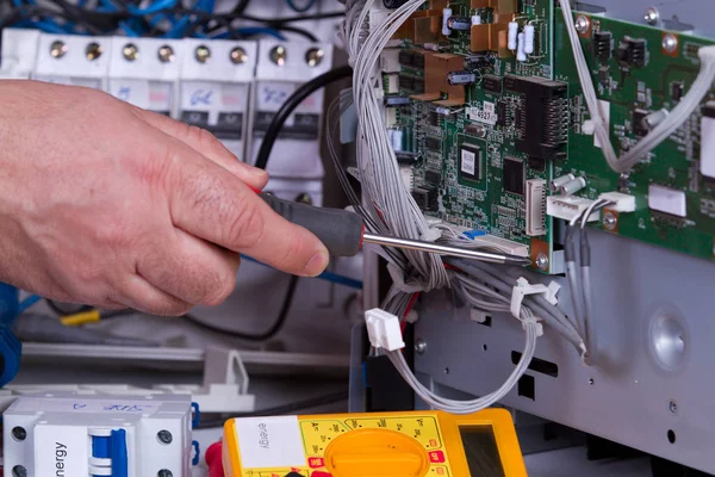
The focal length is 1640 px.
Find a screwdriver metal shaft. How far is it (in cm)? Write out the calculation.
Position in the image: (445, 249)
Opposite edges: (362, 237), (530, 262)
Apparent size = sqrt((530 - 362)**2 + (262 - 237)**2) = 170 px
True size ~ 8.4 cm
Depth = focal length * true size / apparent size = 1640 * 8.4 / 170 = 81.0 cm
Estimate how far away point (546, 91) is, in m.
0.800
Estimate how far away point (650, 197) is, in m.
0.767
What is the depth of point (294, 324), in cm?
116.0
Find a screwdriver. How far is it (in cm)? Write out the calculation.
Position in the image: (355, 235)
Opposite edges: (260, 194), (529, 264)
Apparent size = sqrt((529 - 260)**2 + (264 - 194)**2) = 278 px
True size ~ 13.2 cm
Depth = focal length * true size / apparent size = 1640 * 13.2 / 278 = 77.9 cm
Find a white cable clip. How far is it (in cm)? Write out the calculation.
Position in the image: (532, 290)
Opposite edges: (511, 302), (560, 287)
Apparent size = sqrt((560 - 511)**2 + (302 - 287)**2) = 51 px
True size ~ 2.5 cm
Depth = focal length * true size / apparent size = 1640 * 2.5 / 51 = 80.4 cm
